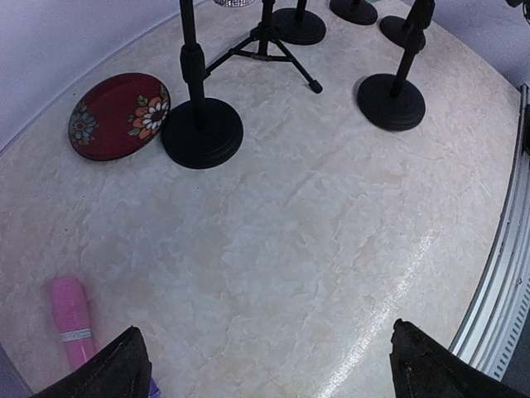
1. what's the side-to-side gap from the fingers to the red flowered plate at (x=118, y=116)
Left: 0.213 m.
2. What's the distance between the gripper's fingertips and the pink microphone at (x=69, y=302)?
0.271 m.
3. how far in front of the tool tip is the red flowered plate at (x=118, y=116), along the approach
0.332 m.
4. From the wrist camera's point of view, how high or low is the red flowered plate at (x=118, y=116) relative to the gripper's aim?
Up: 0.029 m.
